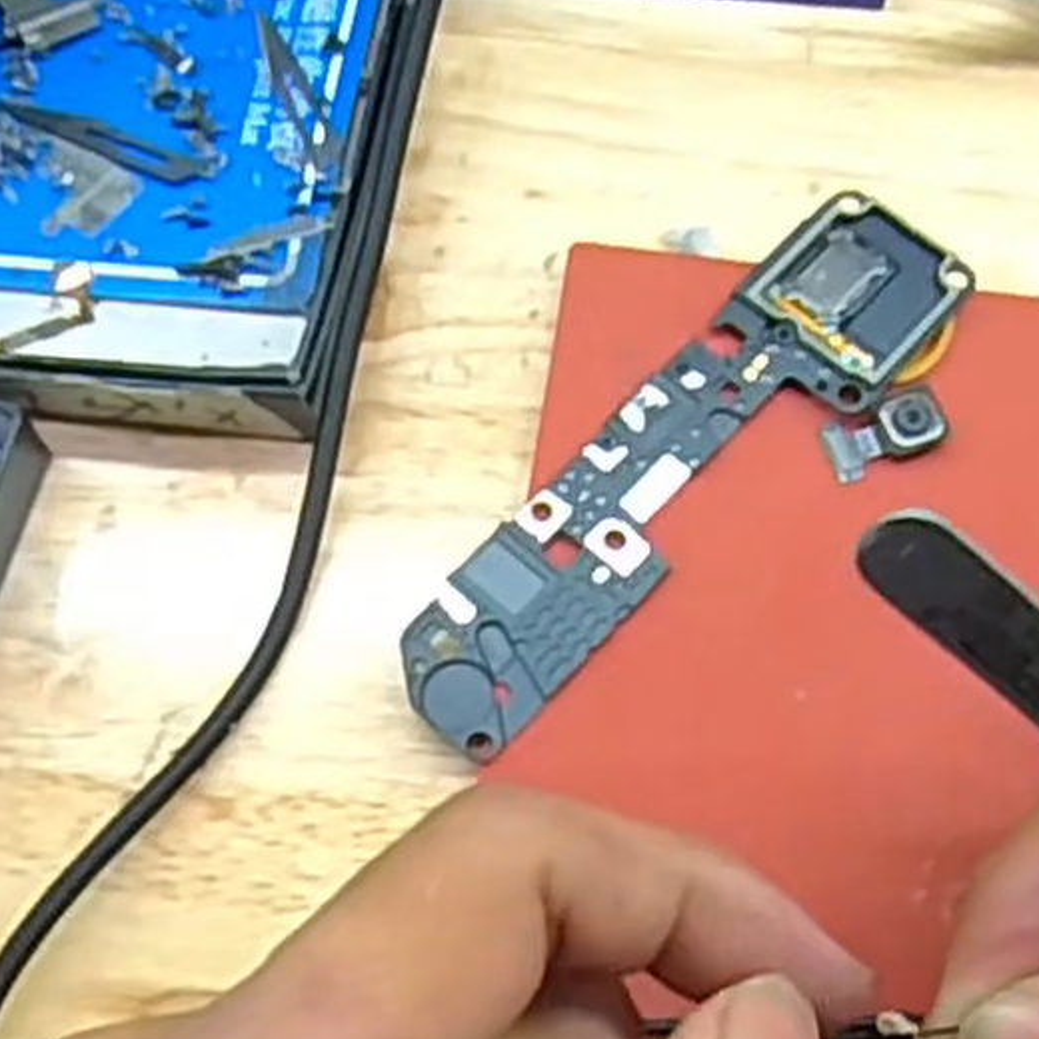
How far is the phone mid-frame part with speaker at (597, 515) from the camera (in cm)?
22.4
